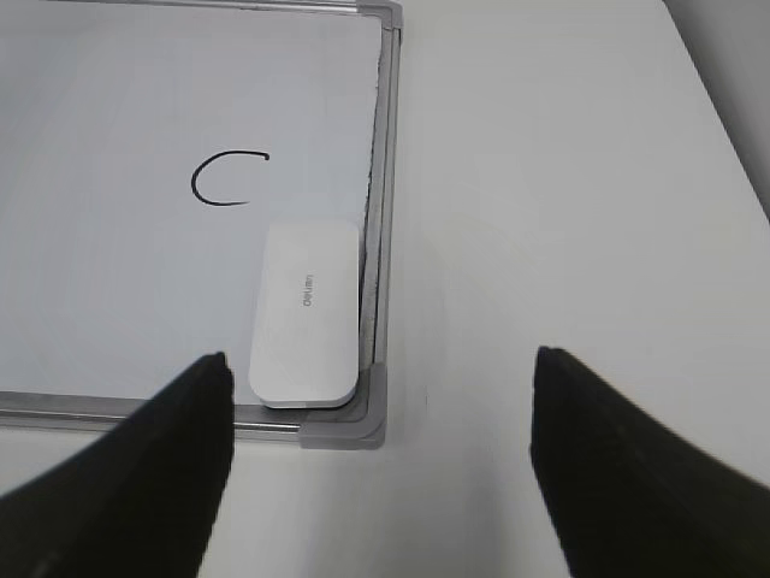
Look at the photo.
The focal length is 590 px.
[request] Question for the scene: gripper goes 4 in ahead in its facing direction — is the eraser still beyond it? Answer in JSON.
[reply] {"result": true}
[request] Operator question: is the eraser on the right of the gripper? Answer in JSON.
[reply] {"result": false}
